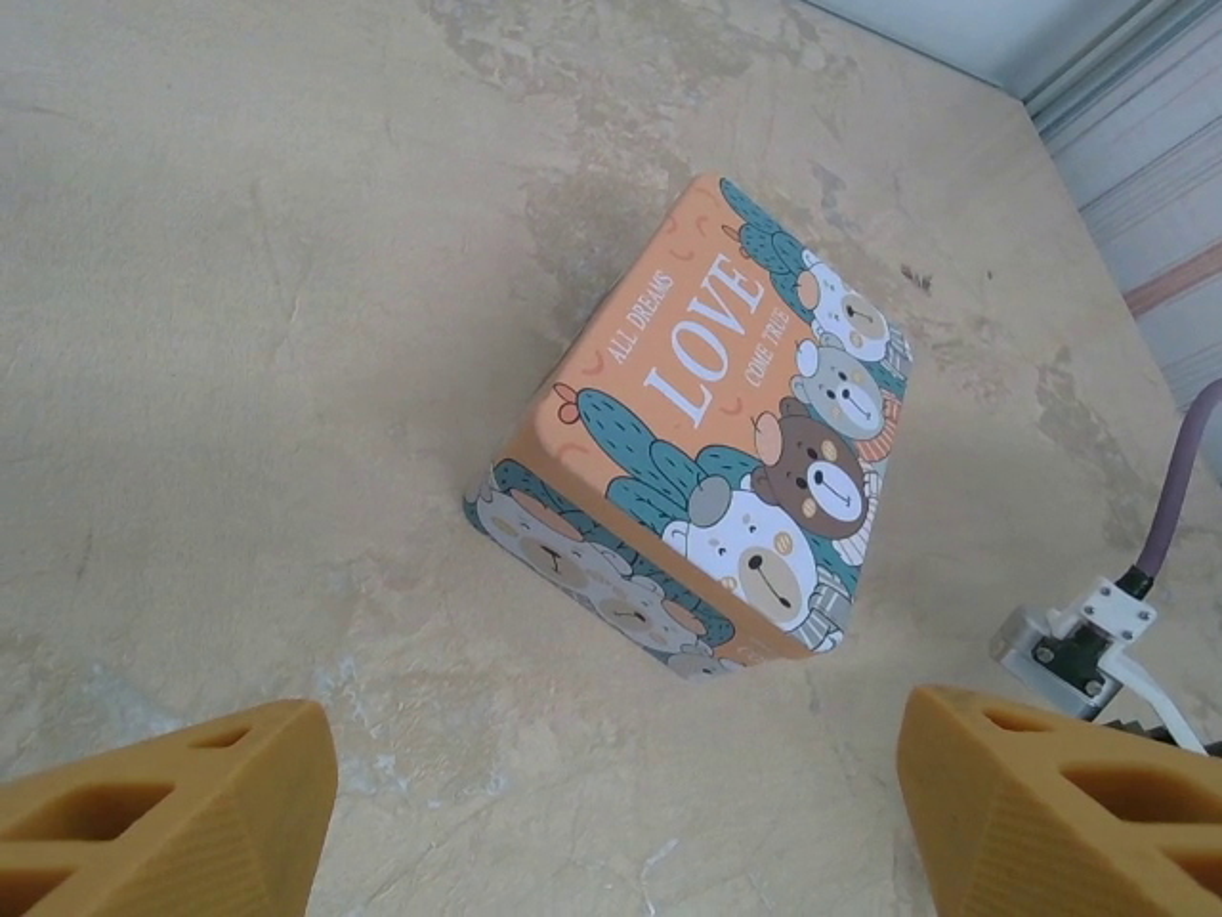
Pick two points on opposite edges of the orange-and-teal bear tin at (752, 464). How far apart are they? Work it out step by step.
True size ≈ 12.9 cm
Endpoints: (579, 337), (865, 547)
Size in the image = √((865 - 579)² + (547 - 337)²) = 355 px
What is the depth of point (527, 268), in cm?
34.7
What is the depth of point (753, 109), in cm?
50.3
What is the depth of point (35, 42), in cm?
27.5
